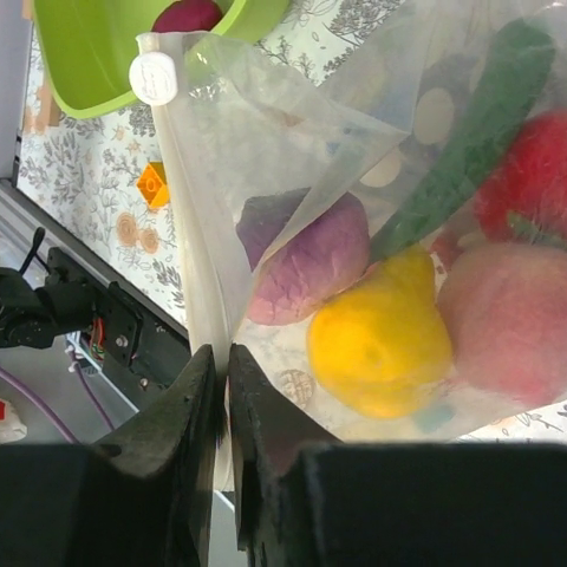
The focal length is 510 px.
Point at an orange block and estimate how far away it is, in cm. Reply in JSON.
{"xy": [152, 186], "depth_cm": 50.4}
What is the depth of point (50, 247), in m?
0.695
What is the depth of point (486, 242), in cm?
24.8
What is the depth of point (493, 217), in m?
0.251
